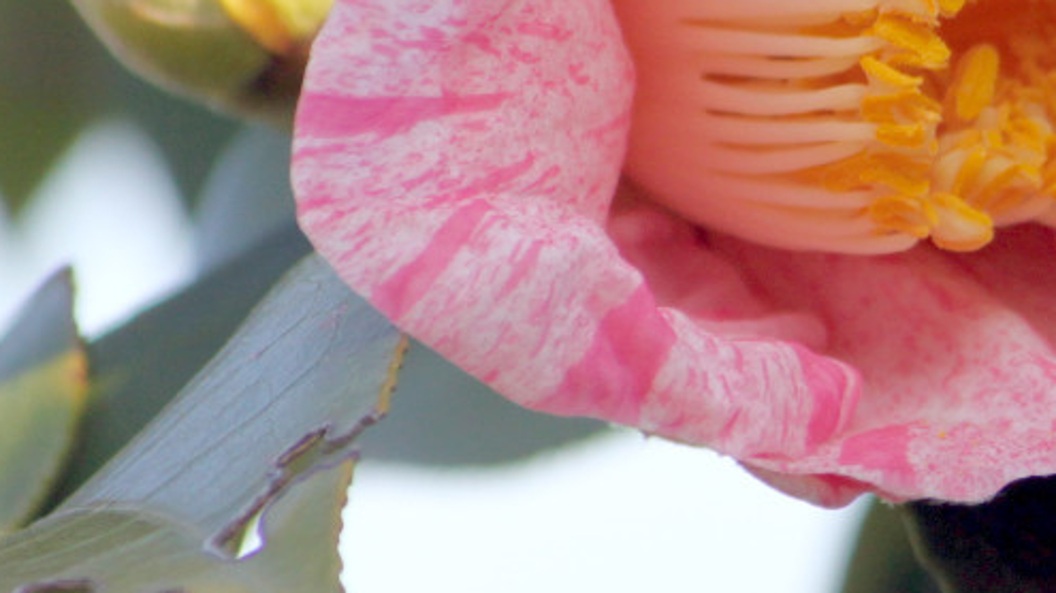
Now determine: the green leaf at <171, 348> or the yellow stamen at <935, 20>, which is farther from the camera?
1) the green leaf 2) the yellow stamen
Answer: 1
